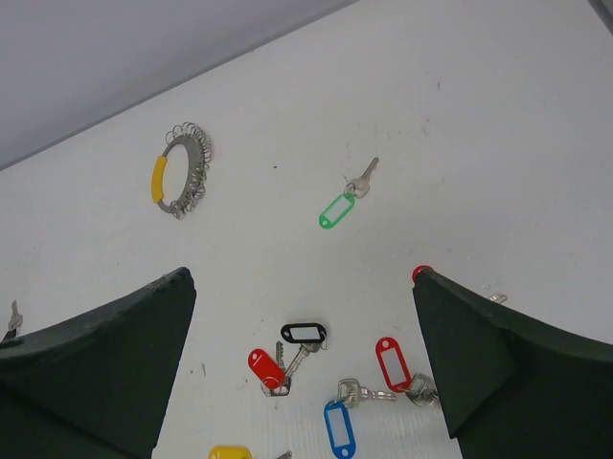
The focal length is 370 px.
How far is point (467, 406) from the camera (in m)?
0.101
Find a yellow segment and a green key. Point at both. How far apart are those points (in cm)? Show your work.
Yellow segment: at (160, 164), depth ≈ 56.7 cm
Green key: at (343, 203), depth ≈ 41.7 cm
Difference across the image ≈ 27.4 cm
Depth difference = 56.7 − 41.7 = 15.0 cm
Straight-line distance = √(difference across the image² + depth difference²) = √(27.4² + 15.0²) = 31.2 cm
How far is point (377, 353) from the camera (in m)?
0.343
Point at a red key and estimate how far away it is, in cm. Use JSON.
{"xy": [264, 367], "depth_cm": 37.8}
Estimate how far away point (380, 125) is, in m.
0.437
